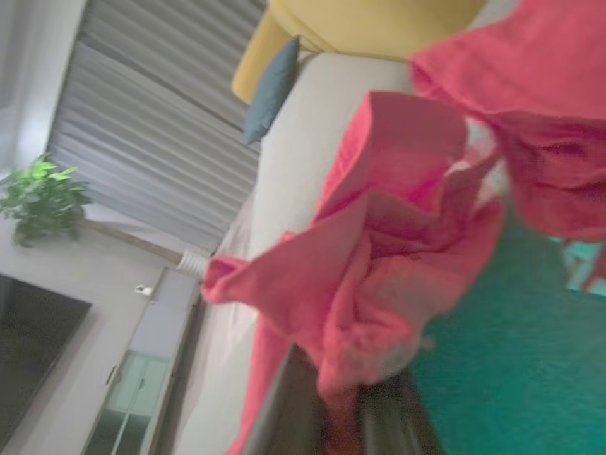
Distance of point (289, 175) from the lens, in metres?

0.69 m

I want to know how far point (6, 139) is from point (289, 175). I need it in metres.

4.17 m

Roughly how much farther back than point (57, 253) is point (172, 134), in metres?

0.64 m

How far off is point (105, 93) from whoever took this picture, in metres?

3.50 m

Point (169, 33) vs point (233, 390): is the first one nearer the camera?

no

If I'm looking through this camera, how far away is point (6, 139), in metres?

3.49 m

